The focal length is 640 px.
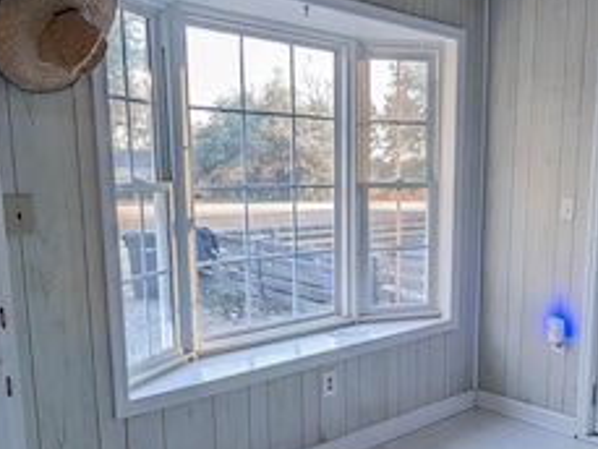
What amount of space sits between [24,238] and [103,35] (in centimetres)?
70

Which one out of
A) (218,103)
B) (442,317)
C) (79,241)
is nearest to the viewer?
(79,241)

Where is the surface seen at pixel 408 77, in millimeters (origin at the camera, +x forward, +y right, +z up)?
(3582, 635, 803)

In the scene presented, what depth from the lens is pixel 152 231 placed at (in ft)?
9.38

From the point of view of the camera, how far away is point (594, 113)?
3096 millimetres

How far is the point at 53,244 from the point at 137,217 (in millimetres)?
528

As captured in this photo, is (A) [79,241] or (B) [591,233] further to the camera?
(B) [591,233]

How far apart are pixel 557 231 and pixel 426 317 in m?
0.88

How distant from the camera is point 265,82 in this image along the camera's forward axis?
319 cm

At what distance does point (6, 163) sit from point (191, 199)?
910 millimetres

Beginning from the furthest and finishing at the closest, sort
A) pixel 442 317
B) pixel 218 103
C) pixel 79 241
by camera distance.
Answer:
1. pixel 442 317
2. pixel 218 103
3. pixel 79 241

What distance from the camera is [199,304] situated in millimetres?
3038

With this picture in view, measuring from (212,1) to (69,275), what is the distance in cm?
134

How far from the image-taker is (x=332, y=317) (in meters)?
3.52

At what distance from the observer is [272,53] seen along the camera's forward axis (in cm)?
321

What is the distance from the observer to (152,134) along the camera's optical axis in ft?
9.39

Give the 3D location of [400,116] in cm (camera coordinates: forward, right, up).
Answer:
(357, 59, 59)

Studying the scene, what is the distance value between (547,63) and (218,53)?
5.50 ft

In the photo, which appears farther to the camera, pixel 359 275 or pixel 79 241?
pixel 359 275

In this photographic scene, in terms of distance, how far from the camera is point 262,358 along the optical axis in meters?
2.95

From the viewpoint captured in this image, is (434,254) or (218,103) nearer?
(218,103)

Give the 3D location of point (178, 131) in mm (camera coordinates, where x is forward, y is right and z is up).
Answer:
(2902, -492, 385)

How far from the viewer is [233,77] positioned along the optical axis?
10.1 feet
